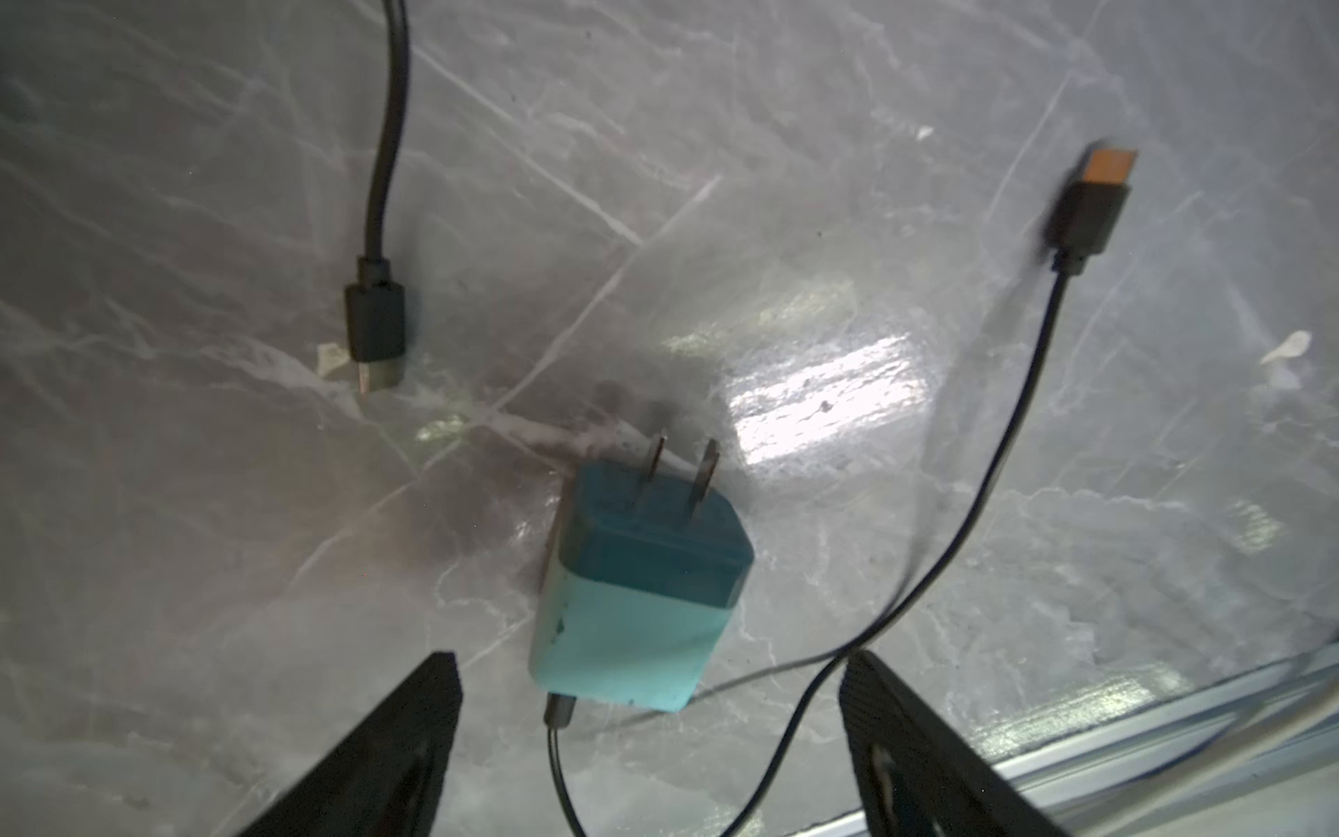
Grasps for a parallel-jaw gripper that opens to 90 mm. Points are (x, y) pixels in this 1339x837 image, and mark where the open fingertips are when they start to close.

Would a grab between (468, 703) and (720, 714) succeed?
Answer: No

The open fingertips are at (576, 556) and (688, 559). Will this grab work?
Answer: No

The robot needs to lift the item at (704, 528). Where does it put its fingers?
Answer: [[486, 540], [765, 573]]

